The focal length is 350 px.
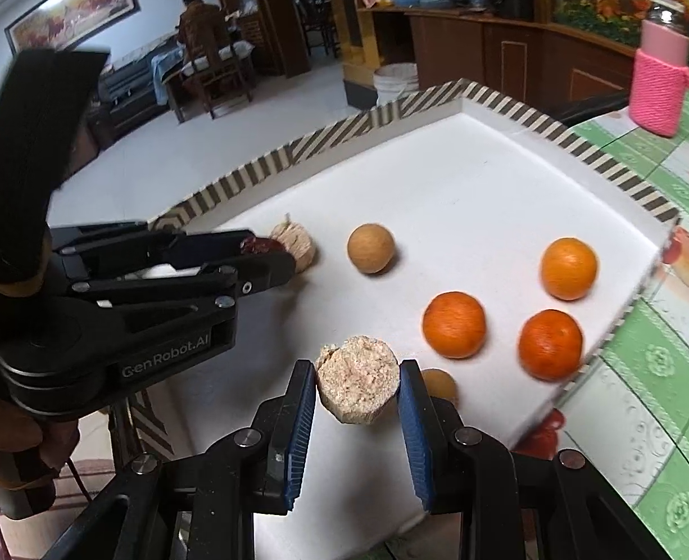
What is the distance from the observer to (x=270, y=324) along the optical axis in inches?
7.35

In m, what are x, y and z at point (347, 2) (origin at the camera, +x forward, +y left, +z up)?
(1.561, -0.011, 1.632)

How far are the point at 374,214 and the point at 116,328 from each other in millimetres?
175

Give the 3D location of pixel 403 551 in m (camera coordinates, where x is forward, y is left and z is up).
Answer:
(0.109, -0.024, -0.111)

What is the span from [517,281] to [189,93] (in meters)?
3.846

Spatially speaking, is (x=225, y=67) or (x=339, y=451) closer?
(x=339, y=451)

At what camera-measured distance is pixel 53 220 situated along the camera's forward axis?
2374mm

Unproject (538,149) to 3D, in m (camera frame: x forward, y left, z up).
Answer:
(0.238, -0.158, 0.108)

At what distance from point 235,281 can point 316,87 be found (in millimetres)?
3033

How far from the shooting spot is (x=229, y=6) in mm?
3184

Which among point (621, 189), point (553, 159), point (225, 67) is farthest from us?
point (225, 67)

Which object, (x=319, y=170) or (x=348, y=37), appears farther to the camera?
(x=348, y=37)

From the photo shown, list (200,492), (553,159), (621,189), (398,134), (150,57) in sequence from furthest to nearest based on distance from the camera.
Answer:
(150,57) → (398,134) → (553,159) → (621,189) → (200,492)

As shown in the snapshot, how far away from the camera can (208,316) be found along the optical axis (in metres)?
0.107

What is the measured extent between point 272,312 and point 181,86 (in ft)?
12.112

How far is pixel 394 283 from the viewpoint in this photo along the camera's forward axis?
190mm

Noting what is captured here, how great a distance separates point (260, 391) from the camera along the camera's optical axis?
6.40 inches

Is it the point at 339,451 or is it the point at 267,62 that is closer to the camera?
the point at 339,451

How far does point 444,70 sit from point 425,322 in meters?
1.527

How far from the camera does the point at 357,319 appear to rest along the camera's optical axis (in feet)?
0.591

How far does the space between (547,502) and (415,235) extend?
17.2cm

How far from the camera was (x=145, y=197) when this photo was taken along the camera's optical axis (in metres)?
2.030

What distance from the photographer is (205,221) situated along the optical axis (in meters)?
0.230
